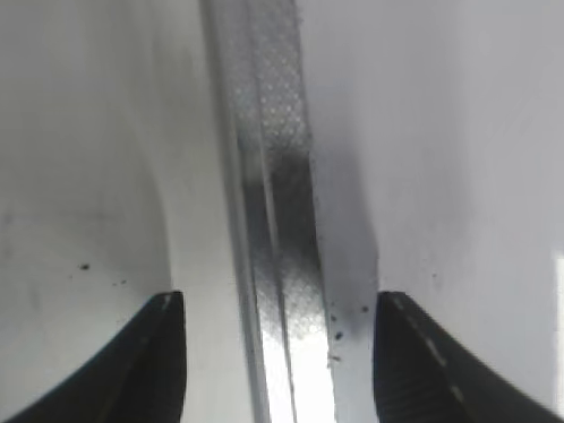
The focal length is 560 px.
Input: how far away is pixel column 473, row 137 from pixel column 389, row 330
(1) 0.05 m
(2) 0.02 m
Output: (1)
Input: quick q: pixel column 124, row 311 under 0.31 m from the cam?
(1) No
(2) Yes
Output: (2)
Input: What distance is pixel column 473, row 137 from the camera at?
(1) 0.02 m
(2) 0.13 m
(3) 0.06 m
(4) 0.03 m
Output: (2)
